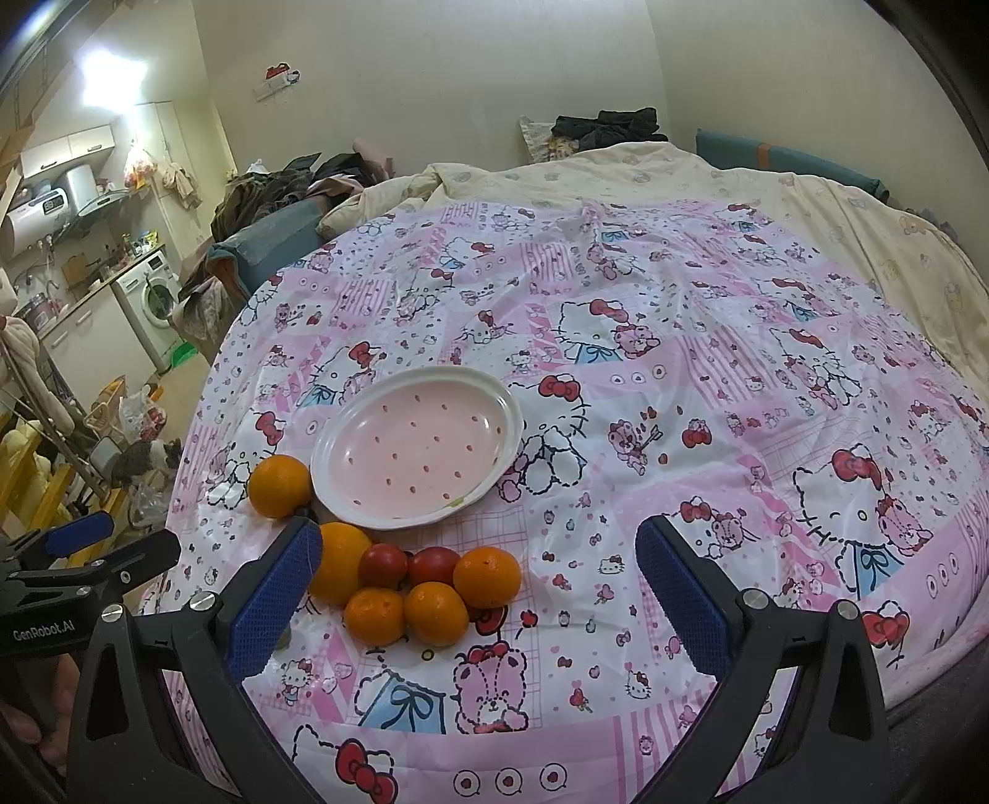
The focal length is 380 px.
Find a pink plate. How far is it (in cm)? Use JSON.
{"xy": [424, 442], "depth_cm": 36.5}
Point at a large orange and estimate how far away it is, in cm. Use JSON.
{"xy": [279, 487], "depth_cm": 29.2}
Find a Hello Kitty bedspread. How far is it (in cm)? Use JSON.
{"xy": [695, 370], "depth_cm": 33.3}
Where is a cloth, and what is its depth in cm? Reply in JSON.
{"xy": [612, 127], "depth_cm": 116.6}
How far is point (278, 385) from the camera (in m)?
0.446
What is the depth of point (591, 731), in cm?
13.8
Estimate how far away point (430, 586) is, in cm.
21.8
